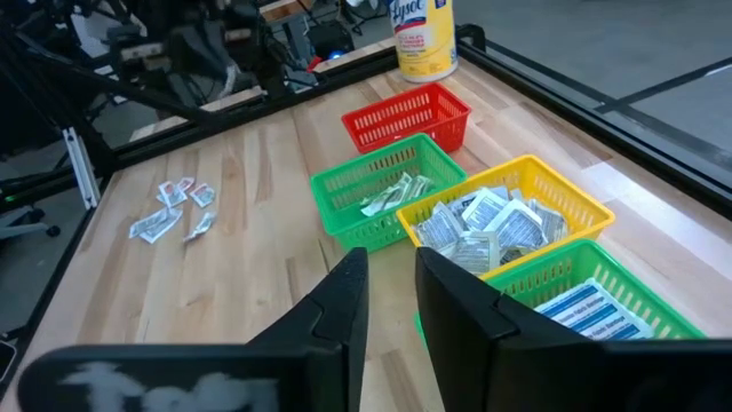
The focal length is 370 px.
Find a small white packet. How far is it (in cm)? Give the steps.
Position in the image: (438, 230)
Opposite edges: (428, 218), (451, 244)
Span in pixels = √((451 - 428)² + (244 - 218)²) = 35 px
Physical span ≈ 3.1 cm
Depth = focal length · physical span / span in pixels = 370 · 3.1 / 35 = 32.8 cm
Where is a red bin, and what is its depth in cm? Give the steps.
Position in the image: (426, 110)
Opposite edges: (342, 118), (467, 116)
Span in pixels = √((467 - 342)² + (118 - 116)²) = 125 px
Physical span ≈ 17.2 cm
Depth = focal length · physical span / span in pixels = 370 · 17.2 / 125 = 50.9 cm
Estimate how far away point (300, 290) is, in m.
0.39
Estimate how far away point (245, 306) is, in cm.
38.9
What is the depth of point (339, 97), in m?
0.70
